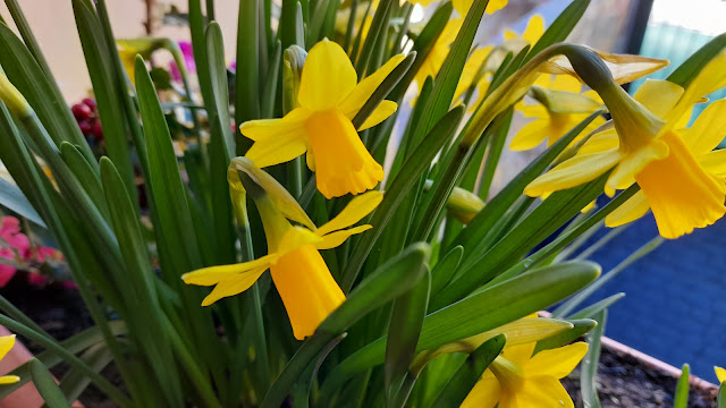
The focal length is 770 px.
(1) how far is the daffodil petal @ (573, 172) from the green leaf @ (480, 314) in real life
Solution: Looks like 0.045 m.
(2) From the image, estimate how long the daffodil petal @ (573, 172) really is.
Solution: close to 0.026 m
